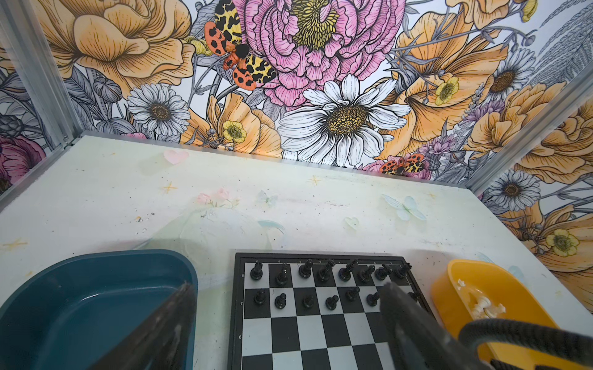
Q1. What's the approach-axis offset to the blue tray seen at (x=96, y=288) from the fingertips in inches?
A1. 4.5

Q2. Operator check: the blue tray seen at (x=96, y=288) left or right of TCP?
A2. left

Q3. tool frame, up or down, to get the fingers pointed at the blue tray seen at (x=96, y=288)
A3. down

